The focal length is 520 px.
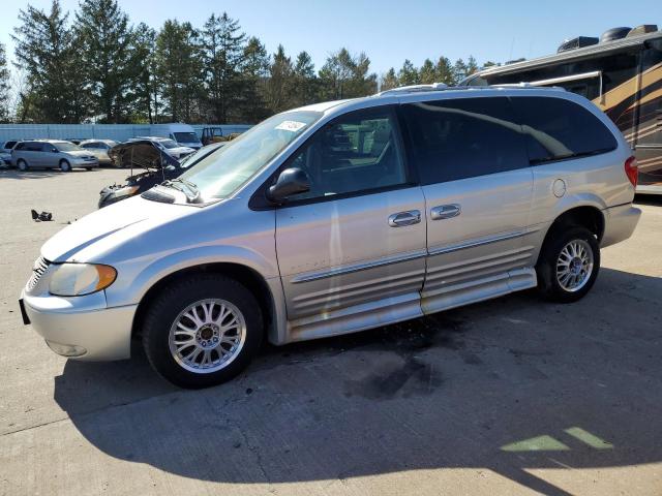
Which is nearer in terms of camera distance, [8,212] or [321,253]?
[321,253]

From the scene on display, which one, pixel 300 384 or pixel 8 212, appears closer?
pixel 300 384

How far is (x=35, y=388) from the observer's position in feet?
11.8

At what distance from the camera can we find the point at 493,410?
10.3 feet

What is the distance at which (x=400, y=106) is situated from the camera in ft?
13.3

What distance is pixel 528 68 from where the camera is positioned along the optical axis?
11188mm

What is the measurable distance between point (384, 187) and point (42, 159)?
29279 mm

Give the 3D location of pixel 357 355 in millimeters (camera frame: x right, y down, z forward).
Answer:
(200, 820, 3924)

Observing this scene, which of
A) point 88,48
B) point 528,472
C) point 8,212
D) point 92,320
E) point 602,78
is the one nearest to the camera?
point 528,472

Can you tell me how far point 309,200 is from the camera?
361 centimetres

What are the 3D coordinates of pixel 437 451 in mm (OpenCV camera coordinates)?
(571, 1095, 2787)

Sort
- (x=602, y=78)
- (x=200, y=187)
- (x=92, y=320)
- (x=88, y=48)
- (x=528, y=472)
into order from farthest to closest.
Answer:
1. (x=88, y=48)
2. (x=602, y=78)
3. (x=200, y=187)
4. (x=92, y=320)
5. (x=528, y=472)

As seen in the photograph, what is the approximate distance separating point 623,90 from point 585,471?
9180 millimetres

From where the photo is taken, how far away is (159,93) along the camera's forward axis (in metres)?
59.3

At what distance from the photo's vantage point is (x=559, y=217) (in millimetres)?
4680

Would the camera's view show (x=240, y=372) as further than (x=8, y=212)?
No

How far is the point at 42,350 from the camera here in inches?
166

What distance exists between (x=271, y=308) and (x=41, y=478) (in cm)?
163

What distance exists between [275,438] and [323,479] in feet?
1.48

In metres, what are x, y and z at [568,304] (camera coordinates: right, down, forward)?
(2.25, 0.53, 4.90)

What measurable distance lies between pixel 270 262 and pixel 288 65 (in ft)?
211

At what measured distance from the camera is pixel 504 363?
3.76 m

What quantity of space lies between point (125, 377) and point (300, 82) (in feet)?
213
